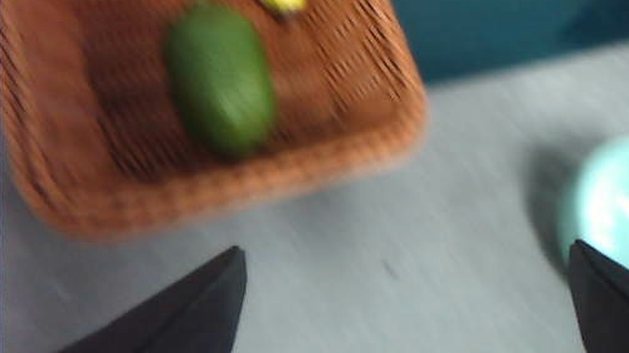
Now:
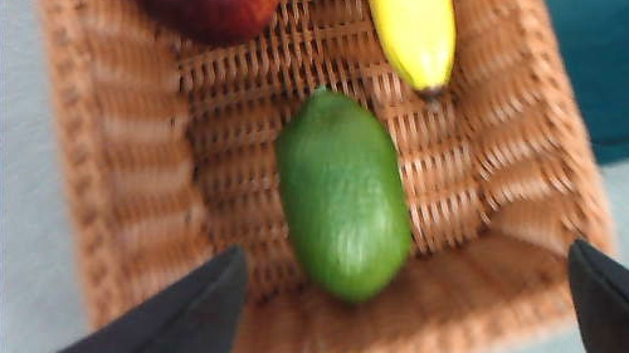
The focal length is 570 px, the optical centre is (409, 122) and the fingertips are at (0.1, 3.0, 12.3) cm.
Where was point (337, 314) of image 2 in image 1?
[221, 163]
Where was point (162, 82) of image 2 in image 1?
[64, 3]
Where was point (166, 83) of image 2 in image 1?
[67, 5]
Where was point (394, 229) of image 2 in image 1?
[263, 95]
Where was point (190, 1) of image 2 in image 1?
out of view
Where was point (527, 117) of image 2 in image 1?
[362, 27]
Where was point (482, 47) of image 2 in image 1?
out of view
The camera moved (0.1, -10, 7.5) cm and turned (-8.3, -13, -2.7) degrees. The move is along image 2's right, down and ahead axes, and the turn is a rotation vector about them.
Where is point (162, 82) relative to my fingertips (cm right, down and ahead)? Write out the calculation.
In image 1: (64, 3)
Lens distortion: small
With the camera's turn undone = (64, 3) rotated by (8.3, 13, 2.7) degrees = (219, -82)
Parallax in y = -82 − 82 = -164 px
Pixels from centre = -82 − 122 = -204 px
Depth = (focal length × move down − pixels from centre × move ahead) ÷ parallax = (570 × (-10) − (-204) × 7.5) ÷ (-164) = (-5700 − (-1530)) ÷ (-164) = -4170 ÷ (-164) = 25.4 cm
Right of the camera = (x − centre x) × depth ÷ focal length = (162 − 409) × 25.4 ÷ 570 = -11.0 cm
Down from the camera = (y − centre y) × depth ÷ focal length = (82 − 122) × 25.4 ÷ 570 = -1.8 cm
From the fingertips = (right, down, depth) − fingertips = (-11.0, -1.8, 25.4) − (0.1, 3.0, 12.3) = (-11.1, -4.8, 13.1) cm
Between the fingers? no
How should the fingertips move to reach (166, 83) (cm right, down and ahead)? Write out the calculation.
In image 1: (67, 5)
Lens distortion: small
With the camera's turn undone = (67, 5) rotated by (8.3, 13, 2.7) degrees = (222, -80)
Parallax in y = -80 − 83 = -163 px
Pixels from centre = -80 − 122 = -202 px
Depth = (focal length × move down − pixels from centre × move ahead) ÷ parallax = (570 × (-10) − (-202) × 7.5) ÷ (-163) = (-5700 − (-1515)) ÷ (-163) = -4185 ÷ (-163) = 25.7 cm
Right of the camera = (x − centre x) × depth ÷ focal length = (166 − 409) × 25.7 ÷ 570 = -11.0 cm
Down from the camera = (y − centre y) × depth ÷ focal length = (83 − 122) × 25.7 ÷ 570 = -1.8 cm
From the fingertips = (right, down, depth) − fingertips = (-11.0, -1.8, 25.7) − (0.1, 3.0, 12.3) = (-11.1, -4.8, 13.4) cm
Between the fingers? no
